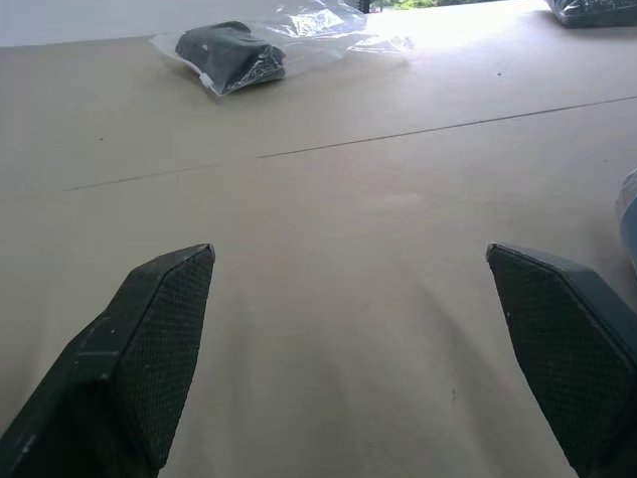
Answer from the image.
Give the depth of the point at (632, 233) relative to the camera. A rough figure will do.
about 158 mm
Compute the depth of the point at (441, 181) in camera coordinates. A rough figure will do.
about 225 mm
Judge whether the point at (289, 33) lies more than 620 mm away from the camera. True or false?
false
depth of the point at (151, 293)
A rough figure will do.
about 69 mm
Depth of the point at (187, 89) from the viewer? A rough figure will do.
about 358 mm
